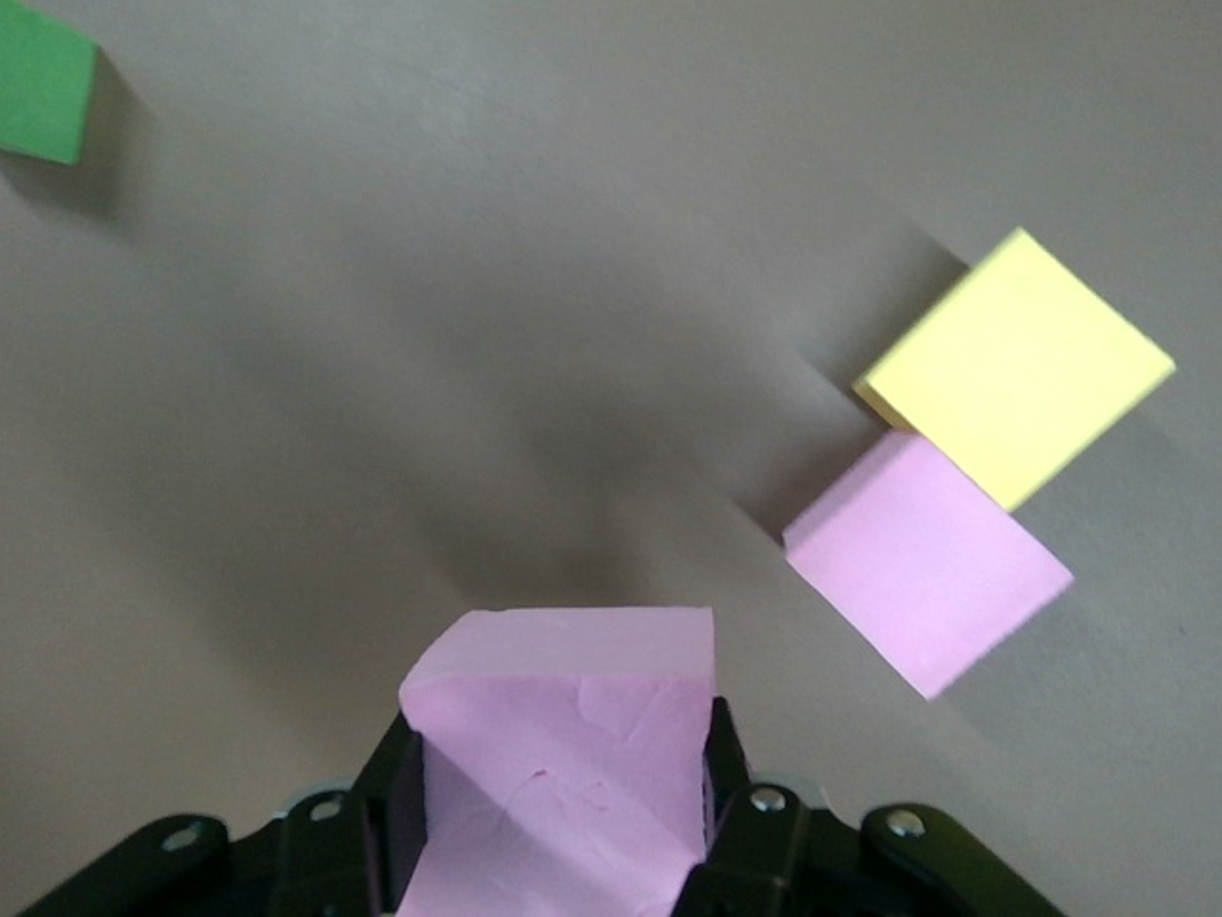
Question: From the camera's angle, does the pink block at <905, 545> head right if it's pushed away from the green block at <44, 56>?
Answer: Yes.

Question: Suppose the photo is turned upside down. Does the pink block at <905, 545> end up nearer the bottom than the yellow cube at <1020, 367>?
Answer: No.

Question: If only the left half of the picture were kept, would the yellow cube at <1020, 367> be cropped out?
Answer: Yes.

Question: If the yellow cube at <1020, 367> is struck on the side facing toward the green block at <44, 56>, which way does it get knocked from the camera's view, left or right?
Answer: Right.

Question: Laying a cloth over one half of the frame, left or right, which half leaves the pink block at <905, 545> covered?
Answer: Right.

